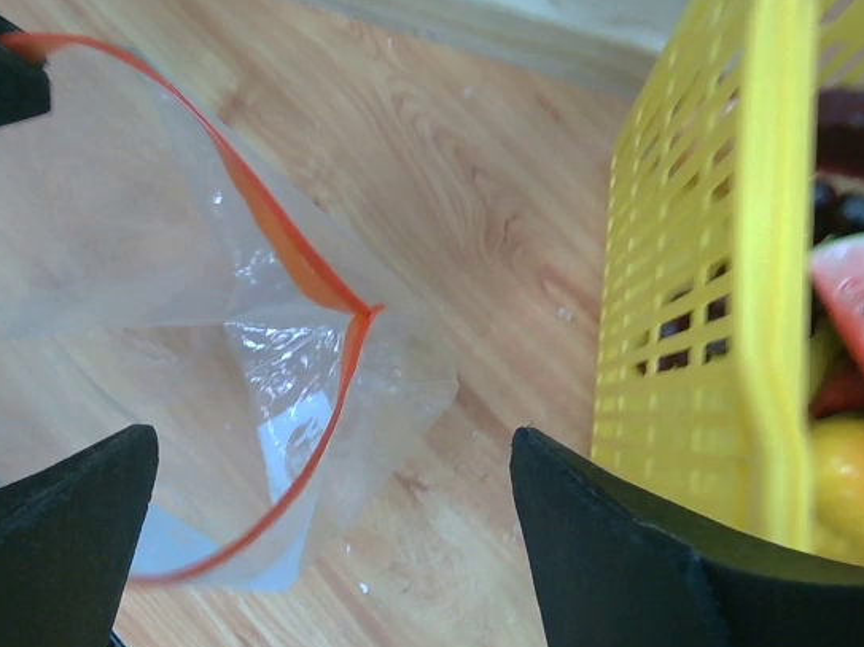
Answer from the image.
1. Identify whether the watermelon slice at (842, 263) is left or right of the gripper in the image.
Right
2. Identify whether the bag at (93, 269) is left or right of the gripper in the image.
Left
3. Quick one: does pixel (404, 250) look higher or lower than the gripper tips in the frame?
Higher
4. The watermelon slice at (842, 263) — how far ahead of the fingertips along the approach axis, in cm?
16.1 cm
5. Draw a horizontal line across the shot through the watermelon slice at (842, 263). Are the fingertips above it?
No
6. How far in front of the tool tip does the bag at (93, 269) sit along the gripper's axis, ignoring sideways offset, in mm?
235 mm
